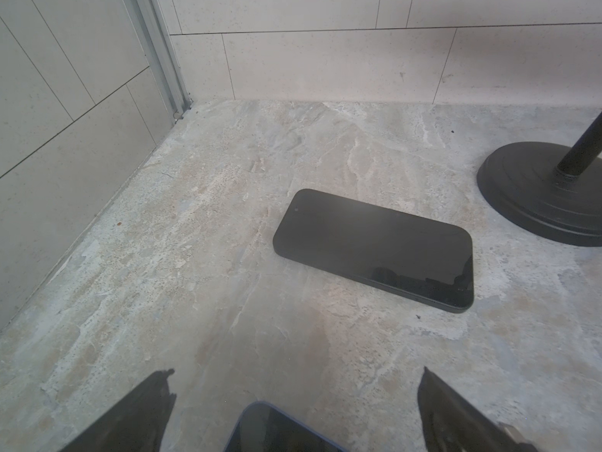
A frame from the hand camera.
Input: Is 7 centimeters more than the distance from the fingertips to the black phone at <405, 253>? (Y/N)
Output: N.
